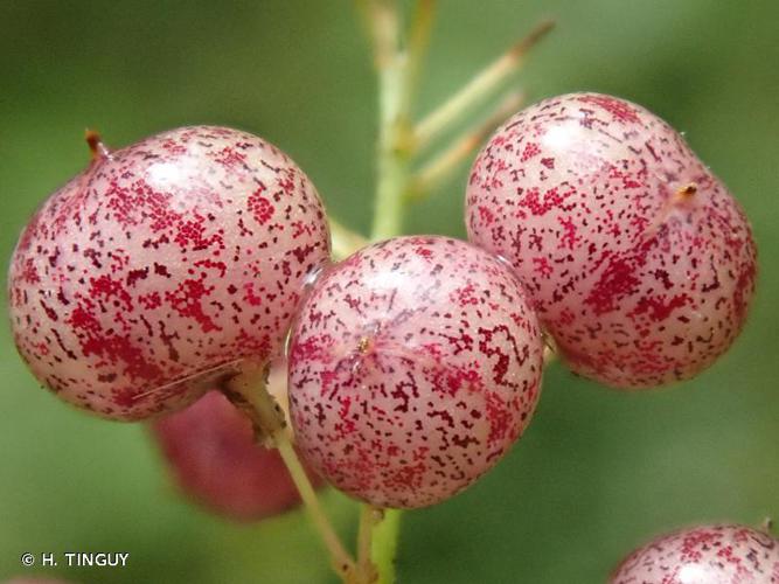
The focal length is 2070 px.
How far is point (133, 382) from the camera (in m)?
0.04
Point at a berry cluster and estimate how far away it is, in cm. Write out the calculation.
Position in the image: (383, 310)
Opposite edges: (15, 333), (751, 263)
Apparent size = √((751 − 15)² + (333 − 263)²) = 739 px
Actual size ≈ 1.2 cm
Distance from the camera = focal length × actual size / apparent size = 2070 × 1.2 / 739 = 3.4 cm
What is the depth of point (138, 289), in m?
0.03
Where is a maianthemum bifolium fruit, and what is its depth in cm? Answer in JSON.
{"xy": [165, 269], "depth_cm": 3.4}
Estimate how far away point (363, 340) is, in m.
0.03
